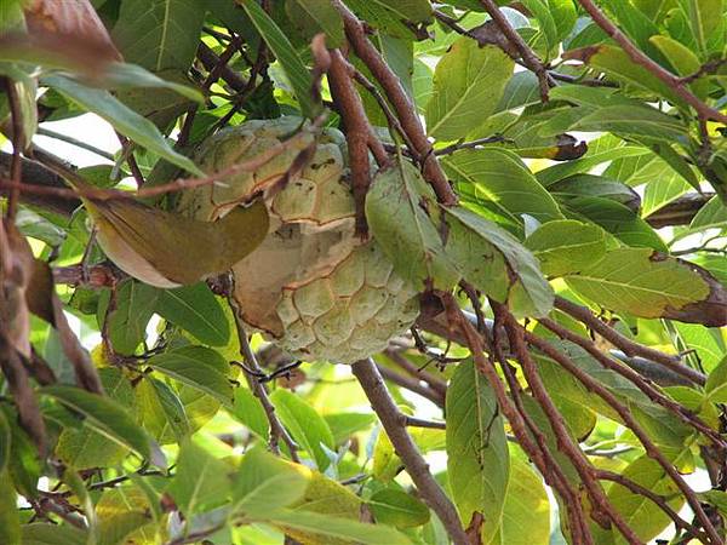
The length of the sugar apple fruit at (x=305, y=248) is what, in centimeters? It comes to about 10.3 cm.
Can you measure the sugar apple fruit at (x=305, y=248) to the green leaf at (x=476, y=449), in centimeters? It's about 12.1 cm.
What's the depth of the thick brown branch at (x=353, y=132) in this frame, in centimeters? It's 72.7 cm away.
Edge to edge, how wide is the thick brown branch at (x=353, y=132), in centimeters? I'd say 0.9 cm.
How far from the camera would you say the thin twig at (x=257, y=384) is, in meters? I'd say 0.968 m.
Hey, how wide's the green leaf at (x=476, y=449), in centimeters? 2.5 cm wide.
